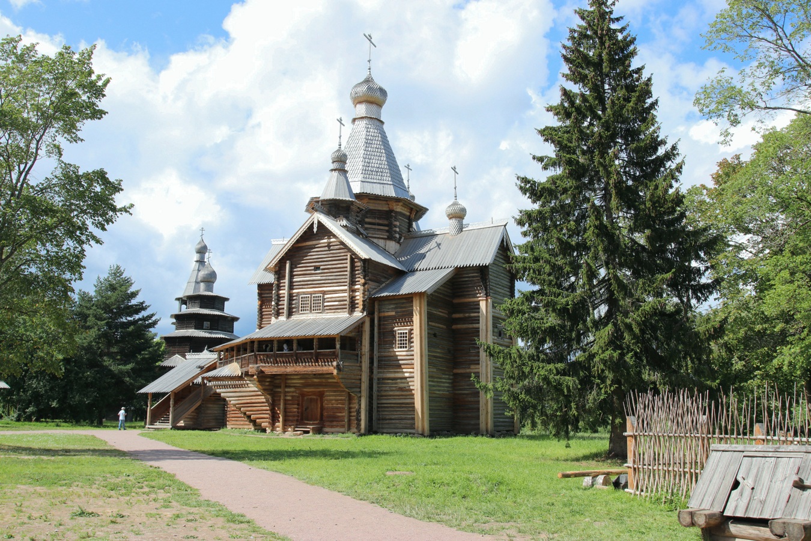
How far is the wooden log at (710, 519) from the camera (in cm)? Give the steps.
Edges: (692, 520), (724, 516)
Actual size: about 38.1 cm
Size in pixels = sqrt((724 - 692)^2 + (520 - 516)^2) = 32 px
Focal length: about 660 px
Distance = focal length * actual size / size in pixels = 660 * 38.1 / 32 = 785.8 cm
